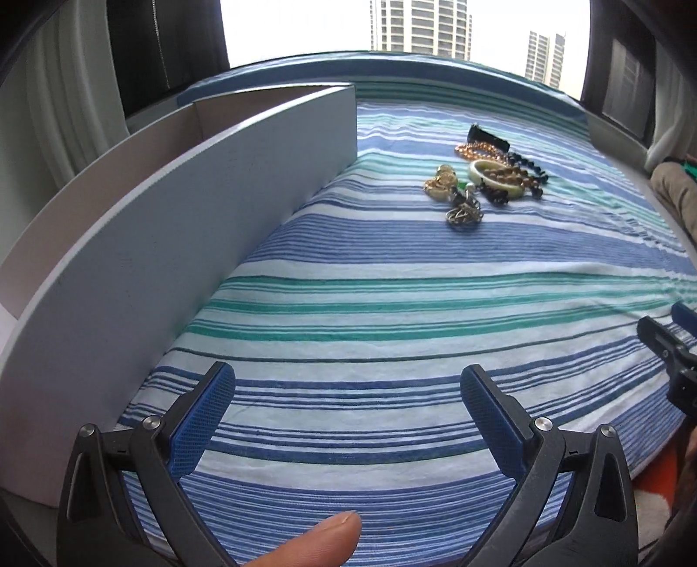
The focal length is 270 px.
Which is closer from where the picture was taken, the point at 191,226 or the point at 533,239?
the point at 191,226

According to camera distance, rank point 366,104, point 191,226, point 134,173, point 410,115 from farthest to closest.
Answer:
point 366,104, point 410,115, point 134,173, point 191,226

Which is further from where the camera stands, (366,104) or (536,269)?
(366,104)

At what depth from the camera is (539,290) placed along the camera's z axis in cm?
17.4

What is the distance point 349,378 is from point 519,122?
757 millimetres

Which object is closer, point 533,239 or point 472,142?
point 533,239

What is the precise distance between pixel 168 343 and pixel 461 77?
78.3cm

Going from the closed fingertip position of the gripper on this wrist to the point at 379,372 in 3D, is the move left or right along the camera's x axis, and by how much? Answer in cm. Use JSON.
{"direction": "right", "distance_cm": 1.9}

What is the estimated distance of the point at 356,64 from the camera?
476 mm

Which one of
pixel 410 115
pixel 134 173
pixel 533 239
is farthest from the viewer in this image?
pixel 410 115

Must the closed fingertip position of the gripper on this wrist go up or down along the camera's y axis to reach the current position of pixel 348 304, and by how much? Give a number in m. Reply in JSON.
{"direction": "up", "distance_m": 0.025}

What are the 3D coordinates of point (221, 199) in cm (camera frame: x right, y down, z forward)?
(-8.4, -6.0, 15.9)

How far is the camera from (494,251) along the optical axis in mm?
203

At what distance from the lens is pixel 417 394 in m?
0.136

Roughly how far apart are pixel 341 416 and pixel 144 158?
0.447m

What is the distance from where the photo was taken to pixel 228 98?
0.979 feet

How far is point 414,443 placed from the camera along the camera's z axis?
11.9 centimetres

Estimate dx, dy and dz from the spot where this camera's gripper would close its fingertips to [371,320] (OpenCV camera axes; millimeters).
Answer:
(16, -15, 38)

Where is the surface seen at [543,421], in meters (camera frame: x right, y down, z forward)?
(0.062, 0.041, 0.060)

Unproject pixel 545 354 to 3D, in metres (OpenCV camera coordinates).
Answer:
(0.134, 0.044, 0.141)

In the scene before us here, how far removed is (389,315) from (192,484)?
6.33 inches

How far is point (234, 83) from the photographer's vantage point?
481 millimetres

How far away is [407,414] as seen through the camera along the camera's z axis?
0.427ft

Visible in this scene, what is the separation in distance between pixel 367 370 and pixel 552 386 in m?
0.123

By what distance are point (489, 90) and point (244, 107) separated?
2.027 feet

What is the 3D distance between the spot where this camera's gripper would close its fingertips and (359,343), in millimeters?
30

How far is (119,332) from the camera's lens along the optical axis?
0.116m
